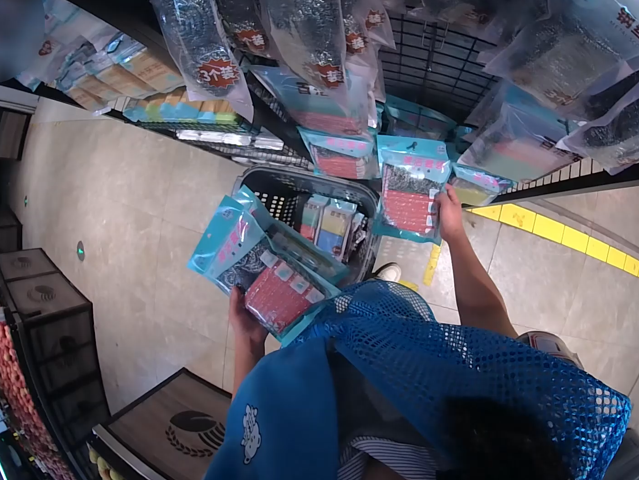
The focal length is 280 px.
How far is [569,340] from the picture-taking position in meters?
1.01

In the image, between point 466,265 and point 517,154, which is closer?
point 517,154

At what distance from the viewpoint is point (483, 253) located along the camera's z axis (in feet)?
3.69

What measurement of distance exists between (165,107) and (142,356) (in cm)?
198.7

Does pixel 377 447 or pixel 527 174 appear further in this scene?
pixel 527 174

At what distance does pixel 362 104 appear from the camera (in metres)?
0.36

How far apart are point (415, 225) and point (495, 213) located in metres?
0.84

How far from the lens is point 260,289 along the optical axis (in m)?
0.41

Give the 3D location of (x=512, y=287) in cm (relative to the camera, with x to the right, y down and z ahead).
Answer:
(91.4, 22.7, 108.6)

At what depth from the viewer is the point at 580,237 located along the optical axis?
0.99 meters

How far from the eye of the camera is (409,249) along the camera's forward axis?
122.9 centimetres

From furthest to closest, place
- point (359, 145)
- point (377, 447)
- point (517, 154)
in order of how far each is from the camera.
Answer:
point (359, 145) > point (517, 154) > point (377, 447)

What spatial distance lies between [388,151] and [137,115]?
617 mm

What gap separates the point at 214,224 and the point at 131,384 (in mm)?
2495

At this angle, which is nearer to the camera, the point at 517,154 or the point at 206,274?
the point at 517,154

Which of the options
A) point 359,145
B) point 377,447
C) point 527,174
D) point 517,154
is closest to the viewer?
point 377,447

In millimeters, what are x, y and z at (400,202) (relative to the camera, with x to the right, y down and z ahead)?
(166, -78, 553)

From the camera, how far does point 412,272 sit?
1215mm

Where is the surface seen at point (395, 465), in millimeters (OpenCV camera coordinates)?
(45, 145, 131)

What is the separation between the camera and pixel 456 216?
47.6cm

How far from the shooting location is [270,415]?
20.7 centimetres

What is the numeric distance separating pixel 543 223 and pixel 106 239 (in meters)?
2.87

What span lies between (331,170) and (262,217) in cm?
30.3
